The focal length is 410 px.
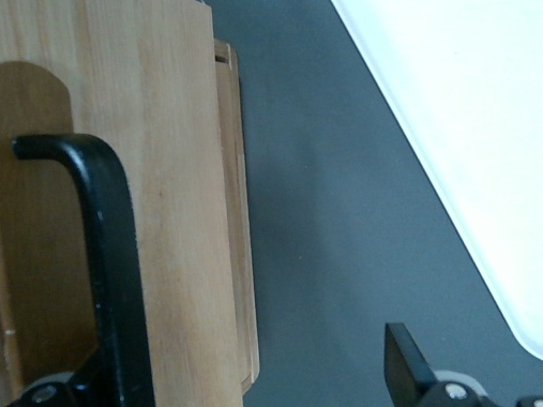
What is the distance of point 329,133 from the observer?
36.9cm

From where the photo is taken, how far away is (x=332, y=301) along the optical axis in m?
0.398

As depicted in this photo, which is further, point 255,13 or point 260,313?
point 260,313

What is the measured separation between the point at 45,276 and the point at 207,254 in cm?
8.6

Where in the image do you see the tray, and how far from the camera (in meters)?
(494, 115), 0.304 meters

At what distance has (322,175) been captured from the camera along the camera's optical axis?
379 mm

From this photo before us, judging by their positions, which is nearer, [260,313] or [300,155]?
[300,155]

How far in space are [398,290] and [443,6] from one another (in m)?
0.237

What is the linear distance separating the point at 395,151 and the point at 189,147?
0.202 m

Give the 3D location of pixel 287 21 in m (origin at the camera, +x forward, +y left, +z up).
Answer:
(0.368, -0.015, 0.165)

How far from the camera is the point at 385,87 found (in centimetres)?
33.7

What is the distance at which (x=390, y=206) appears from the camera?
13.96 inches

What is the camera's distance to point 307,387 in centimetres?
42.9

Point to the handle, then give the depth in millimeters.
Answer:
(108, 254), 110 millimeters

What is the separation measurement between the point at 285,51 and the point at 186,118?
204 mm

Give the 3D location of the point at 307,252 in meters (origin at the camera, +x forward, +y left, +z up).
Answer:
(0.401, -0.035, -0.047)

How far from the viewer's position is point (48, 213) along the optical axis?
13.9 centimetres

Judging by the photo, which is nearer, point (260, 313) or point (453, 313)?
point (453, 313)

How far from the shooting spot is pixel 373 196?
360mm
